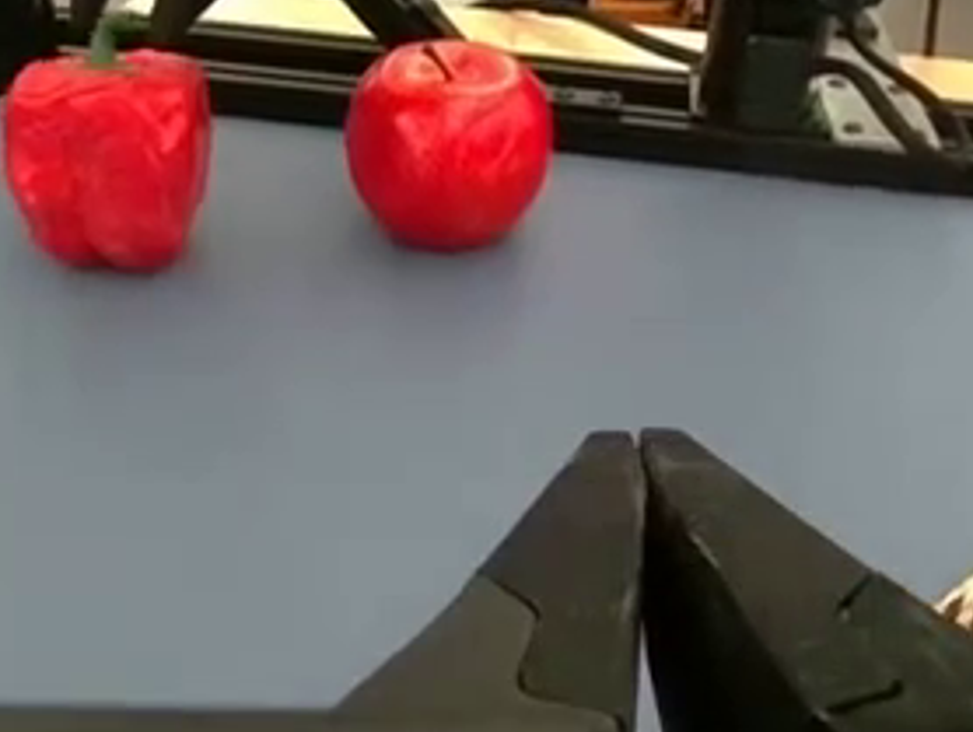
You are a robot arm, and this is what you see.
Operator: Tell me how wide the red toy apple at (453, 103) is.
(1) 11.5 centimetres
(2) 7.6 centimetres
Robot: (2) 7.6 centimetres
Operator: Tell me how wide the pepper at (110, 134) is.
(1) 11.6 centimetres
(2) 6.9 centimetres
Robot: (2) 6.9 centimetres
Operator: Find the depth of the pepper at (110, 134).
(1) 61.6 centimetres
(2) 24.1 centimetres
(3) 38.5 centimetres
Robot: (3) 38.5 centimetres
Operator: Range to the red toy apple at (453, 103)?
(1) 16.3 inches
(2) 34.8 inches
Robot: (1) 16.3 inches
